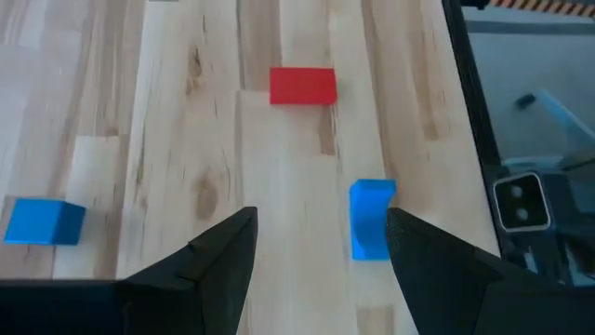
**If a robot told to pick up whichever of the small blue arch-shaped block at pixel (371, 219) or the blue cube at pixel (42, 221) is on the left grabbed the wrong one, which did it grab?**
The small blue arch-shaped block

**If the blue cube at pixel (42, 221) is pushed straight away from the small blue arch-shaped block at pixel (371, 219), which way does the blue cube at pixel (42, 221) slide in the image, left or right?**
Left

